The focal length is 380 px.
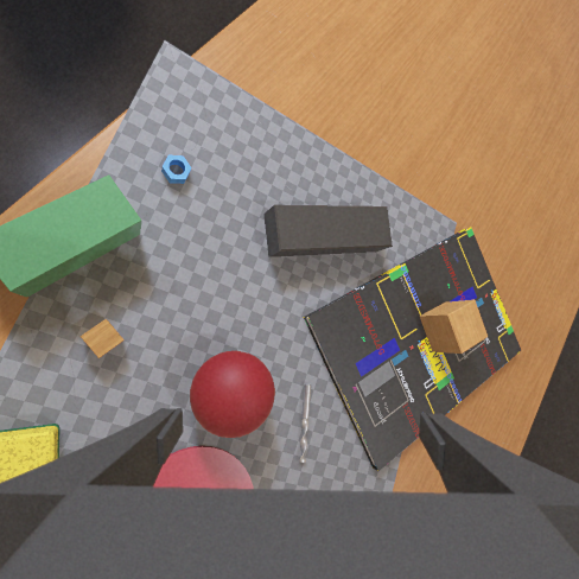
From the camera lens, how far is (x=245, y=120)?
1.109ft

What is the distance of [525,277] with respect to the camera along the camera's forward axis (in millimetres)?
466

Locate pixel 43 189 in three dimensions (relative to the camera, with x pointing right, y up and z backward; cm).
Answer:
(-17.5, 7.1, -27.2)

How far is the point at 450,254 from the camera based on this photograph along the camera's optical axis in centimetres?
40.5

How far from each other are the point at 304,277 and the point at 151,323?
0.14 m

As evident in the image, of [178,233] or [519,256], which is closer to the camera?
[178,233]

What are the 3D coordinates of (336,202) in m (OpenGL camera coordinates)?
(0.046, 0.085, -0.367)

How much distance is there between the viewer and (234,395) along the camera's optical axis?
24.9cm

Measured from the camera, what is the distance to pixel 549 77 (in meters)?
0.53

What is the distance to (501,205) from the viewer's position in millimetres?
462

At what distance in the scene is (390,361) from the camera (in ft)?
1.18

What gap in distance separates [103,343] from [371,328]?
22.6 centimetres

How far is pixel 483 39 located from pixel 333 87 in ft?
0.84

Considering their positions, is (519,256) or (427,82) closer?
(427,82)

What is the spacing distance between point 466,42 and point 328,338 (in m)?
0.42

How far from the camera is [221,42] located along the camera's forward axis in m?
0.34

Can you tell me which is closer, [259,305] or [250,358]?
[250,358]
